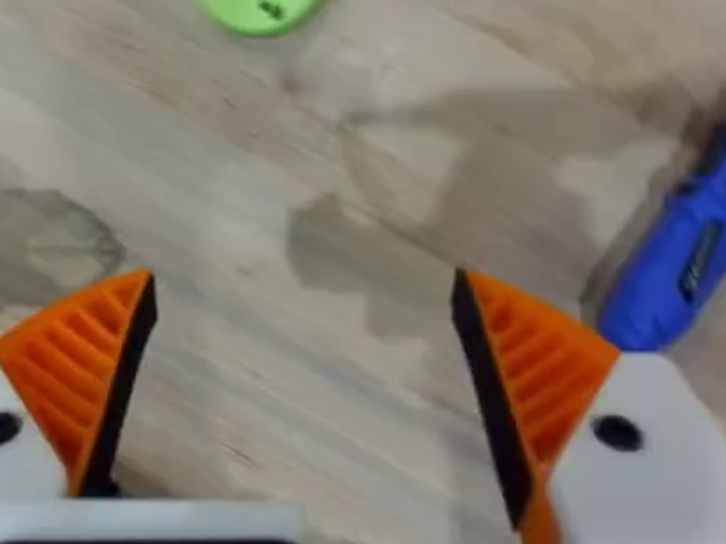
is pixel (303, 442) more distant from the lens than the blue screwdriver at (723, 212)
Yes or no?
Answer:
yes
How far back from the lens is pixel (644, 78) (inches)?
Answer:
16.2 in
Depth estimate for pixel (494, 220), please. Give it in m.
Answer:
0.433 m
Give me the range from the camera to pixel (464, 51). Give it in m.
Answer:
0.411 m
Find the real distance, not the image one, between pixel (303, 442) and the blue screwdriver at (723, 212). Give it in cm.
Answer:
30.6 cm
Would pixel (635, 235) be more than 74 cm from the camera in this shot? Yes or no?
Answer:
no
